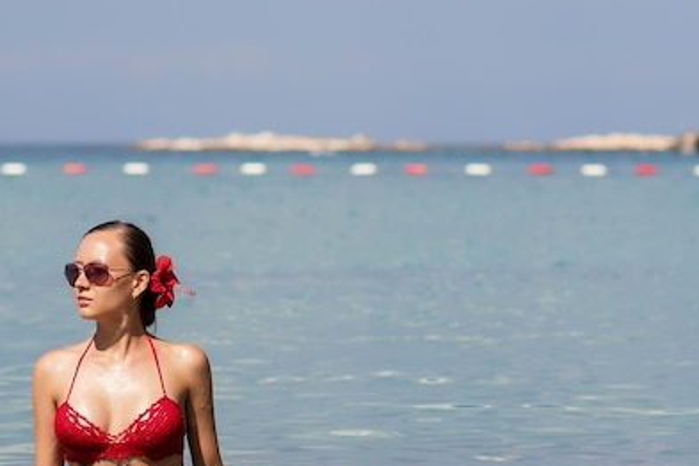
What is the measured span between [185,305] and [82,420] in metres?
17.7

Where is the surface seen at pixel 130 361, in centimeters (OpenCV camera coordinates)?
(-100, 59, 970)

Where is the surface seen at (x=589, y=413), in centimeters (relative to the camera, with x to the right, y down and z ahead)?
(187, 141, 1655)

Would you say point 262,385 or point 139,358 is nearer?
point 139,358

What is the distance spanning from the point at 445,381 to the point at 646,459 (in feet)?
16.9

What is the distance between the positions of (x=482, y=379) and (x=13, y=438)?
530 cm

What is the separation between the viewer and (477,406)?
17.1 metres

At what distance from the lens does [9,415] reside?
16.6 meters

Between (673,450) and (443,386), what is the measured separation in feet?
14.3

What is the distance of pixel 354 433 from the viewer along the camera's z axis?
15608mm

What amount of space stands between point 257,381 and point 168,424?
921cm

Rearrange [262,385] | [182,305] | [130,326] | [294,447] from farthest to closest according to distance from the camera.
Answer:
[182,305] > [262,385] > [294,447] > [130,326]

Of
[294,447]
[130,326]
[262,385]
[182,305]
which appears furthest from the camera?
[182,305]

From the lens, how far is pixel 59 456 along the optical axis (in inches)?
392

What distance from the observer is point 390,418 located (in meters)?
16.4

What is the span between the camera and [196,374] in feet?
31.7

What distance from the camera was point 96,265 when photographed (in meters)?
9.29

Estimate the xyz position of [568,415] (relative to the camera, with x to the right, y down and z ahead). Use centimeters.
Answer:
(170, 141, 1645)

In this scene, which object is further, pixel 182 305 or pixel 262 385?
pixel 182 305

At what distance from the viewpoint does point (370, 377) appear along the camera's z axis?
19.3m

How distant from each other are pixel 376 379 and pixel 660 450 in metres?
5.12

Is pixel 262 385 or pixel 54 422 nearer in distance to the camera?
pixel 54 422

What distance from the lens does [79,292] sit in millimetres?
9357
